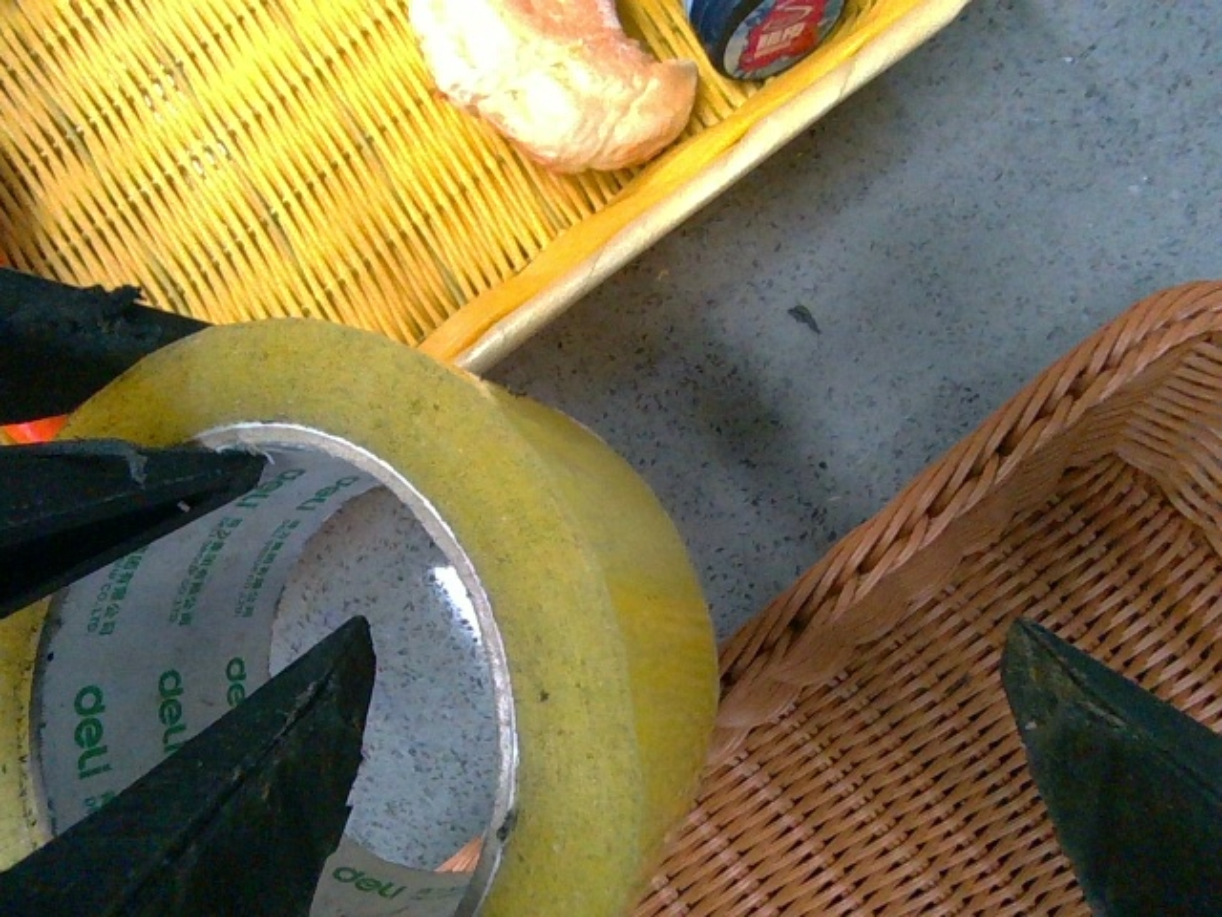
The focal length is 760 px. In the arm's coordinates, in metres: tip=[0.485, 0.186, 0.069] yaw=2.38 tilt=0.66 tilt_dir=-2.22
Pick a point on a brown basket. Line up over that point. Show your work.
Brown basket: pixel (867, 791)
Spot straight below the gripper: (671, 638)
Gap right in the picture ≈ 0.061 m
Gap up in the picture ≈ -0.057 m
Picture right, in the arm's axes = (cos(yaw), sin(yaw)) = (cos(2.38), sin(2.38)) = (-0.724, 0.690)
Picture up, in the arm's axes = (-sin(yaw), cos(yaw)) = (-0.690, -0.724)
Move = gap right × picture right + gap up × picture up = 0.061 × (-0.724, 0.690) + (-0.057) × (-0.690, -0.724) = (-0.005, 0.083) m
Target = tip + move = (0.485, 0.186) + (-0.005, 0.083) = (0.480, 0.269) m
Distance to move = √((-0.005)² + 0.083²) = 0.083 m
Already lined up (within 0.02 m)? 0.083 ≥ 0.02, so no
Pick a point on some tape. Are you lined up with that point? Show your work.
Tape: pixel (566, 554)
Spot straight below the gripper: (671, 638)
Gap right in the picture ≈ -0.012 m
Gap up in the picture ≈ 0.010 m
Picture right, in the arm's axes = (cos(yaw), sin(yaw)) = (cos(2.38), sin(2.38)) = (-0.724, 0.690)
Picture up, in the arm's axes = (-sin(yaw), cos(yaw)) = (-0.690, -0.724)
Move = gap right × picture right + gap up × picture up = -0.012 × (-0.724, 0.690) + 0.010 × (-0.690, -0.724) = (0.002, -0.016) m
Target = tip + move = (0.485, 0.186) + (0.002, -0.016) = (0.487, 0.170) m
Distance to move = √(0.002² + (-0.016)²) = 0.016 m
Lined up (within 0.02 m)? 0.016 < 0.02, so yes
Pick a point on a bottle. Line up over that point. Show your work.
Bottle: pixel (753, 39)
Spot straight below the gripper: (671, 638)
Gap right in the picture ≈ 0.023 m
Gap up in the picture ≈ 0.167 m
Picture right, in the arm's axes = (cos(yaw), sin(yaw)) = (cos(2.38), sin(2.38)) = (-0.724, 0.690)
Picture up, in the arm's axes = (-sin(yaw), cos(yaw)) = (-0.690, -0.724)
Move = gap right × picture right + gap up × picture up = 0.023 × (-0.724, 0.690) + 0.167 × (-0.690, -0.724) = (-0.132, -0.105) m
Target = tip + move = (0.485, 0.186) + (-0.132, -0.105) = (0.353, 0.081) m
Distance to move = √((-0.132)² + (-0.105)²) = 0.169 m
Already lined up (within 0.02 m)? 0.169 ≥ 0.02, so no
